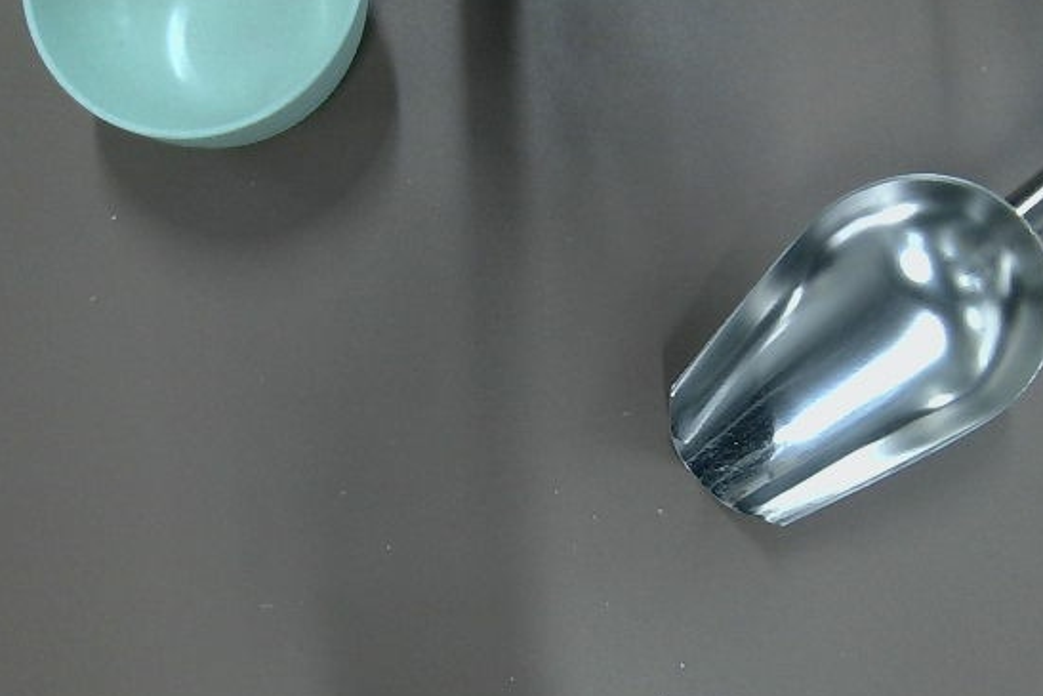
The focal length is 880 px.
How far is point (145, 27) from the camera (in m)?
0.374
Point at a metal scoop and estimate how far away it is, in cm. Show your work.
Pixel: (866, 346)
Opposite edges: (865, 188), (986, 421)
Size in the image = sqrt((986 - 865)^2 + (421 - 188)^2) = 263 px
Actual size ≈ 9.8 cm
Distance from the camera = focal length * actual size / size in the image = 880 * 9.8 / 263 = 32.8 cm
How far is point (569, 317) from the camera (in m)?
0.372
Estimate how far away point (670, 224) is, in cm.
37.1
